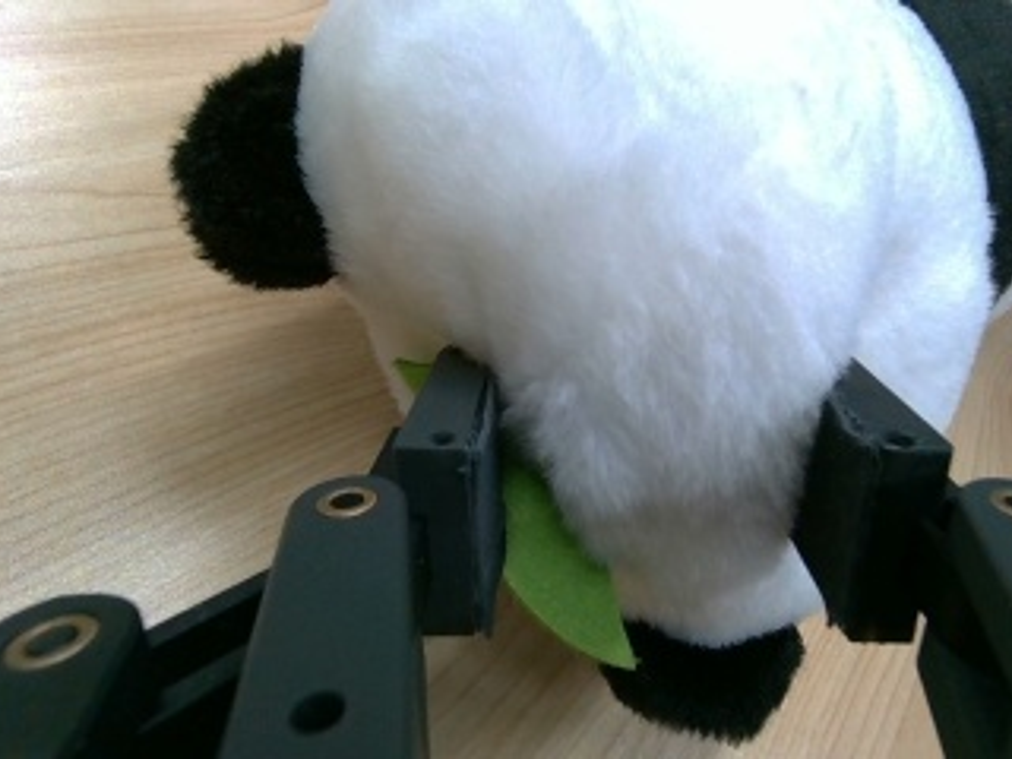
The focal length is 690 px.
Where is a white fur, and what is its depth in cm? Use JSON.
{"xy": [646, 191], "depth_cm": 7.7}
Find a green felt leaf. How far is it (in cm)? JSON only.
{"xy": [558, 580], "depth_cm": 9.0}
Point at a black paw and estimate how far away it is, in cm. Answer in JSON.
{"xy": [697, 687], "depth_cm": 9.9}
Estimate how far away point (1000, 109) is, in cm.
11.2
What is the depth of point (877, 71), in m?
0.096
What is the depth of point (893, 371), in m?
0.101
